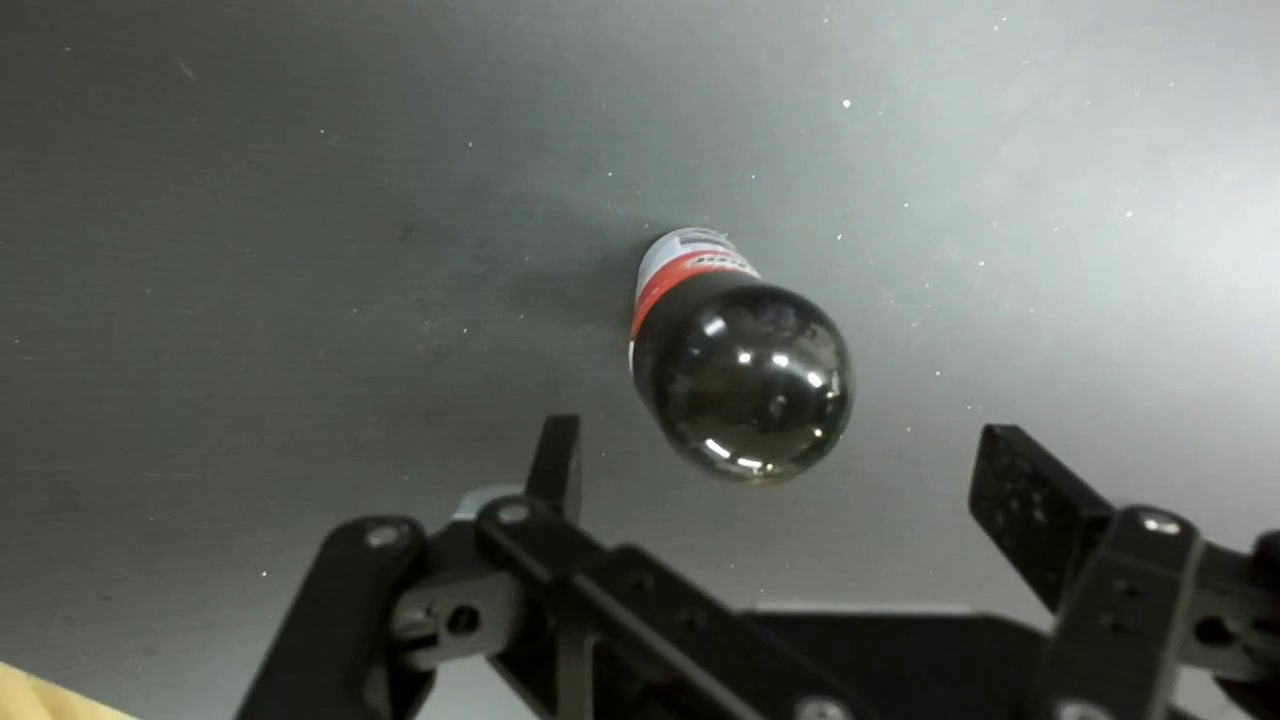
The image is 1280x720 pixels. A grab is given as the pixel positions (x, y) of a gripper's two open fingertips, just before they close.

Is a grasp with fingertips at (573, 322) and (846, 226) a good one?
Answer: No

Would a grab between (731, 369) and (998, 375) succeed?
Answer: No

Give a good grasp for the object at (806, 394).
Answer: [[614, 416], [875, 318]]

